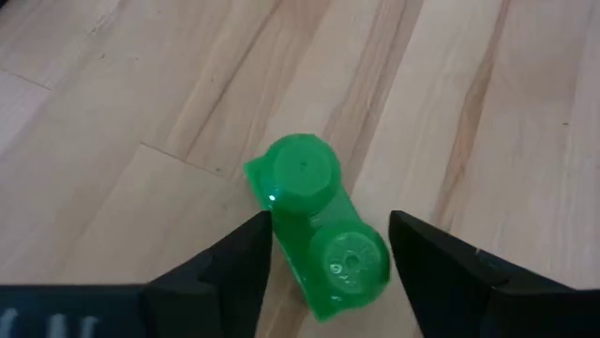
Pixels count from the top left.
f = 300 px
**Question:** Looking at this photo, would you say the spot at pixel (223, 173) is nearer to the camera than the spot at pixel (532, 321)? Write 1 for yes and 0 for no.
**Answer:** 0

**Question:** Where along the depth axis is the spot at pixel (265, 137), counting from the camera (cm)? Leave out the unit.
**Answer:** 14.0

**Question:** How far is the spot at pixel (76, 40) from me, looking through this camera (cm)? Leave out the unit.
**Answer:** 14.4

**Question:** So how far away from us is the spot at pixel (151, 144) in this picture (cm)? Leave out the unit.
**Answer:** 13.4

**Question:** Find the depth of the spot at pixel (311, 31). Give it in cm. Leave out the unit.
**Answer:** 15.8

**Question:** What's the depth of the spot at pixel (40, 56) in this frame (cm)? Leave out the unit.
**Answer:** 14.0

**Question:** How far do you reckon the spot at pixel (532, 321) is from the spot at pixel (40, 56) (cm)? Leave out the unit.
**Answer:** 19.9

